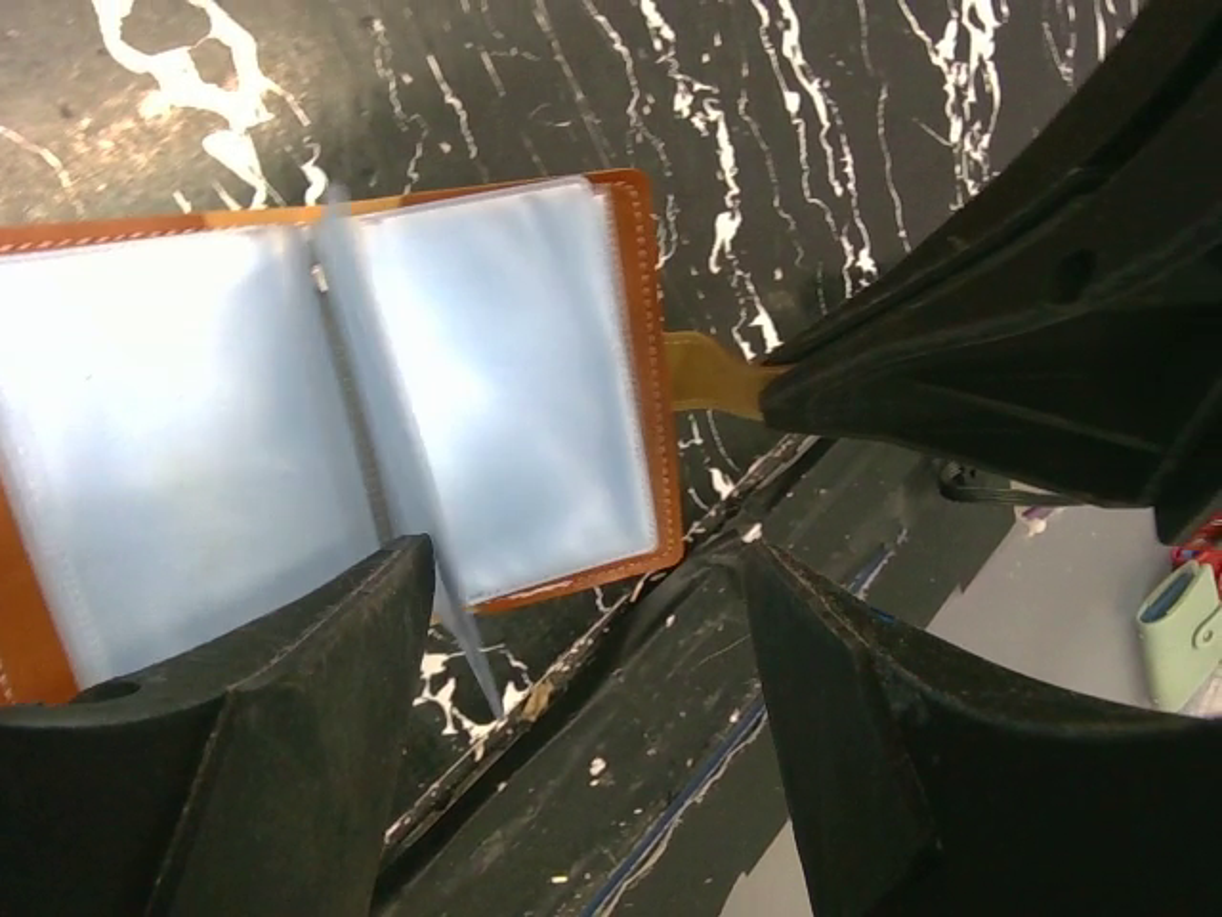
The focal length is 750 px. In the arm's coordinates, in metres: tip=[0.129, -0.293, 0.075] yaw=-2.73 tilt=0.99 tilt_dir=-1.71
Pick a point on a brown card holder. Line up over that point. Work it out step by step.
Brown card holder: at (35, 673)
Going straight down, the gripper lands at: (483, 528)
Gap right in the picture: about -0.088 m
Gap up in the picture: about -0.022 m
Picture right, in the arm's axes = (cos(yaw), sin(yaw)) = (cos(-2.73), sin(-2.73)) = (-0.916, -0.400)
Picture up, in the arm's axes = (-sin(yaw), cos(yaw)) = (0.400, -0.916)
Move = gap right * picture right + gap up * picture up = -0.088 * (-0.916, -0.400) + (-0.022) * (0.400, -0.916) = (0.072, 0.055) m
Target = tip + move = (0.129, -0.293) + (0.072, 0.055) = (0.201, -0.238) m
Distance to move = sqrt(0.072^2 + 0.055^2) = 0.091 m
Lined up before the move (within 0.02 m)? 0.091 >= 0.02, so no
